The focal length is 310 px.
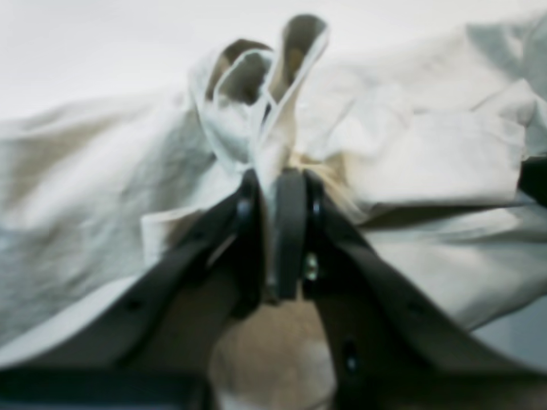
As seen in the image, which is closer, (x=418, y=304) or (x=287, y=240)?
(x=418, y=304)

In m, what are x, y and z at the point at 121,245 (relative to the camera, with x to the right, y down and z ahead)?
(-0.076, 0.020, 0.154)

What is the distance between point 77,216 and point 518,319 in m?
0.26

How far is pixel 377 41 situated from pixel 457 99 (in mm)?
72

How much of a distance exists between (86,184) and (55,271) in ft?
0.14

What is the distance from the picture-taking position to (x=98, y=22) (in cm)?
19.8

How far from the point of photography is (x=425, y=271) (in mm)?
178

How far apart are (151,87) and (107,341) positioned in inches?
6.93

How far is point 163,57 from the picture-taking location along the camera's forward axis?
200 millimetres

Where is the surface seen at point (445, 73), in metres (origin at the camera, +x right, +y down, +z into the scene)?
(0.126, -0.097, 0.227)

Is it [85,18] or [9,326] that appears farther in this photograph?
[85,18]

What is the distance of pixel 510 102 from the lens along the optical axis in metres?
0.20

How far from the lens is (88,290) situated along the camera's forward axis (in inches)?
5.94

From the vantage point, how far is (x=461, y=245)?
0.18 metres

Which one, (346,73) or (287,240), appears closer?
(287,240)

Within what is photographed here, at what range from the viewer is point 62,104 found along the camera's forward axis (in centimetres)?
17.8

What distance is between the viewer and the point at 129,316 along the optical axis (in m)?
0.06

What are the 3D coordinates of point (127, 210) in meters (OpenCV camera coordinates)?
(-0.073, 0.003, 0.154)

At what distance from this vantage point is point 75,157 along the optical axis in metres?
0.16

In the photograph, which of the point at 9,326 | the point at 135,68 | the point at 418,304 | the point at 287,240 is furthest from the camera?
the point at 135,68

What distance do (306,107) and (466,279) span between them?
139 millimetres

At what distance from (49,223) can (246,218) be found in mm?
109

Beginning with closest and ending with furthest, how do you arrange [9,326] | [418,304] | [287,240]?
[418,304]
[287,240]
[9,326]
